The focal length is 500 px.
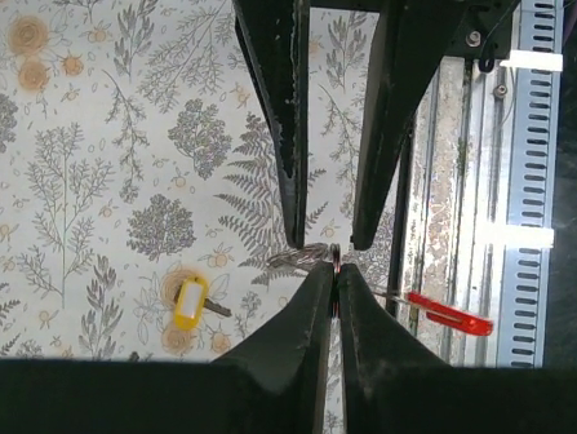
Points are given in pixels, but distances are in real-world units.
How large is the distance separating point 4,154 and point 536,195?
1.613ft

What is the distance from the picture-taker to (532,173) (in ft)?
1.414

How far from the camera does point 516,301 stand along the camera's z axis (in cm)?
42.2

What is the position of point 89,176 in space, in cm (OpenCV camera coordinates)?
(-18.2, -3.8, 48.1)

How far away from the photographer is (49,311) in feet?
1.551

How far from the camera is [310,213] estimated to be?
453mm

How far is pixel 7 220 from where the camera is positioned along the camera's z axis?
0.487m

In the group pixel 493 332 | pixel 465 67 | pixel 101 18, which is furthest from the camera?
pixel 101 18

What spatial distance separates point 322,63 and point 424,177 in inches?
5.60

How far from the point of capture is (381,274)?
440 mm

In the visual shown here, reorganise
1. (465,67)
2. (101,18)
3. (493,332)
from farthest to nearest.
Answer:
1. (101,18)
2. (465,67)
3. (493,332)

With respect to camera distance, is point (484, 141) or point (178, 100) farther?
point (178, 100)

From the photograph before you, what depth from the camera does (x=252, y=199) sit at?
0.460 m

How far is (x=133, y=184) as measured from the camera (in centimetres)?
47.6

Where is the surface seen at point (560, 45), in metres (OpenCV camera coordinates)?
(0.254, -0.160, 0.439)

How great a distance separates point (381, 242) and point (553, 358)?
0.591 feet

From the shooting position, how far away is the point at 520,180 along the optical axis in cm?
43.2

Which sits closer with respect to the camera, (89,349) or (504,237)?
(504,237)

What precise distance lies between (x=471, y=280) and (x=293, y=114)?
1.165 feet

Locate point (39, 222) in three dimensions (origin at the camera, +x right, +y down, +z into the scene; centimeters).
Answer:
(-22.6, 0.5, 48.3)

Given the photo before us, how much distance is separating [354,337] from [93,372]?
59 mm

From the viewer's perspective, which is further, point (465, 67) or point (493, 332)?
point (465, 67)

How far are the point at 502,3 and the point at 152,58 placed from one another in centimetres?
33.1
